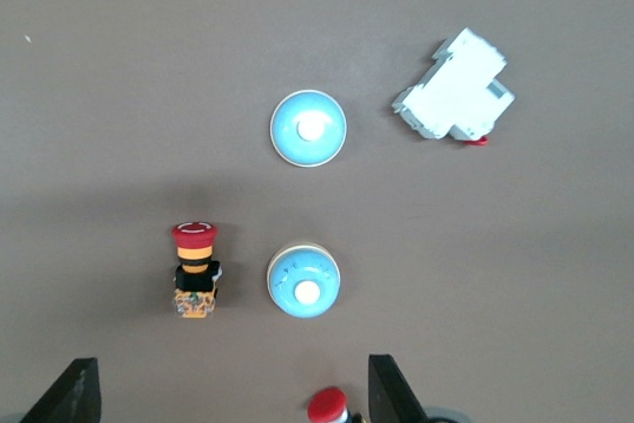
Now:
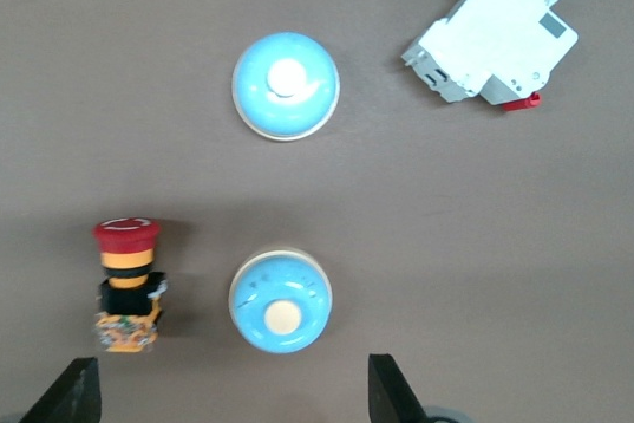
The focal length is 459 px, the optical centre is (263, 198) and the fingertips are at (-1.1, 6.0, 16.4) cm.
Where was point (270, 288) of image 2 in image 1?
[298, 272]
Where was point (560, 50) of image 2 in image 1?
[501, 107]
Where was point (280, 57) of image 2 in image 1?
[306, 112]
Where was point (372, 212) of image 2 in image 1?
[369, 216]
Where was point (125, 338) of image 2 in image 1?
[195, 308]
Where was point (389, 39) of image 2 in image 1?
[382, 92]
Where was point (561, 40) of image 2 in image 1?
[502, 100]
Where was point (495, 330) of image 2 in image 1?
[459, 301]
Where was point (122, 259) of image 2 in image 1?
[191, 252]
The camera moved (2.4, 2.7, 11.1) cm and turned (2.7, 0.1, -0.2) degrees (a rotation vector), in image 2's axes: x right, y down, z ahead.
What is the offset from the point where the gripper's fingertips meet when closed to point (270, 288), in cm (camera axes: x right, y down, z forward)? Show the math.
Same point in image 1: (298, 272)
Lens distortion: small
Corrected for the turn = (298, 272) rotated by (-2.7, -0.1, 0.2) degrees = (297, 294)
Parallax in x = 297 − 270 = 27 px
Pixels from centre = 297 − 263 = 34 px
Depth = (focal length × move right − pixels from centre × move ahead) / parallax = (459 × 2.4 − 34 × 11.1) / 27 = (1101.6 − 377.4) / 27 = 724.2 / 27 = 26.8 cm
Right of the camera = (x − centre x) × depth / focal length = (270 − 263) × 26.8 / 459 = 0.4 cm
Down from the camera = (y − centre y) × depth / focal length = (288 − 198) × 26.8 / 459 = 5.3 cm
From the fingertips = (right, down, depth) − fingertips = (0.4, 5.3, 26.8) − (-1.1, 6.0, 16.4) = (1.5, -0.7, 10.4) cm
Between the fingers? no
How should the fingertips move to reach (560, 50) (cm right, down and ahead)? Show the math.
Same point in image 1: (501, 107)
Lens distortion: small
Corrected for the turn = (501, 107) rotated by (-2.7, -0.1, 0.2) degrees = (498, 130)
Parallax in y = 130 − 50 = 80 px
Pixels from centre = 130 − 198 = -68 px
Depth = (focal length × move down − pixels from centre × move ahead) / parallax = (459 × 2.7 − (-68) × 11.1) / 80 = (1239.3 − (-754.8)) / 80 = 1994.1 / 80 = 24.9 cm
Right of the camera ≈ 16.3 cm
Down from the camera ≈ -8.2 cm
From the fingertips = (right, down, depth) − fingertips = (16.3, -8.2, 24.9) − (-1.1, 6.0, 16.4) = (17.4, -14.2, 8.5) cm
Between the fingers? no
